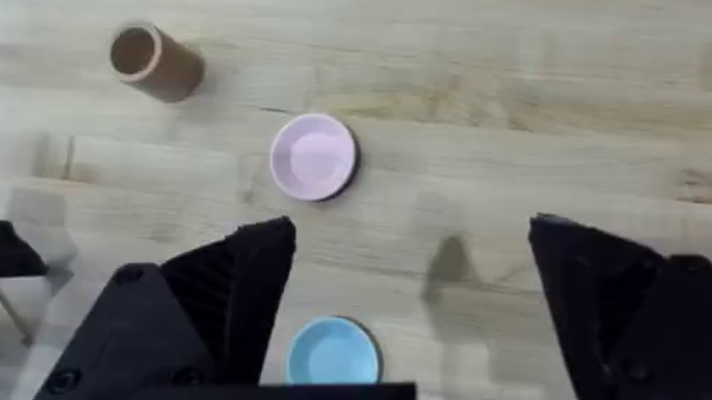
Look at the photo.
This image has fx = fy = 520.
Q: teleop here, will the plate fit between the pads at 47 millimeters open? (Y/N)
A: N
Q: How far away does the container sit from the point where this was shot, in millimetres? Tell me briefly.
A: Estimated at 449 millimeters.
